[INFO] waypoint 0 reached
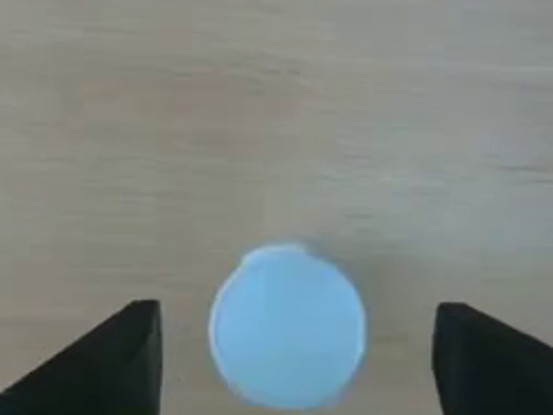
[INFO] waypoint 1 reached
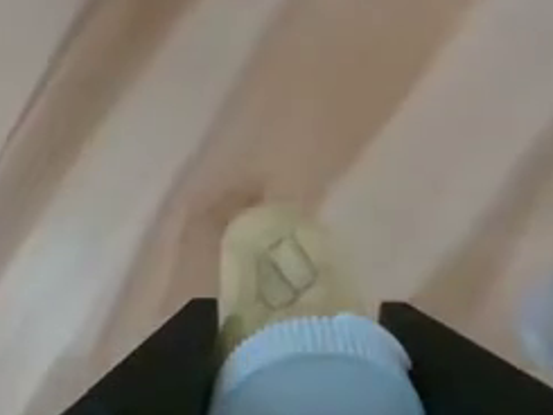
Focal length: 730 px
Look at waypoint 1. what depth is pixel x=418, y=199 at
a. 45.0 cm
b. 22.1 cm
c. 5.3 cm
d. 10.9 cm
b

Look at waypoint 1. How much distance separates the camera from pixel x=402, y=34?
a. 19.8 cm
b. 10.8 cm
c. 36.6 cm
a

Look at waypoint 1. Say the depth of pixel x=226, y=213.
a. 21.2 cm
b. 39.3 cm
a

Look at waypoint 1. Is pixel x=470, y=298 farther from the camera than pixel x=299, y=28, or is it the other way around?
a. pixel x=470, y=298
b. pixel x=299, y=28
a

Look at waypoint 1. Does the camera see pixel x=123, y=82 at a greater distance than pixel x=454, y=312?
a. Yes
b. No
b

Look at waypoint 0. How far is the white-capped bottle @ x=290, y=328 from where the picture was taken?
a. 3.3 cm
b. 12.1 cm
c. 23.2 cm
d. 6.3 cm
b

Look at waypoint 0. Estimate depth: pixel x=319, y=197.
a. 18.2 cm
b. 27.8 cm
a

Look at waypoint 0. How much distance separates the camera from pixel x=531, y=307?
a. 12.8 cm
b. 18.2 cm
b

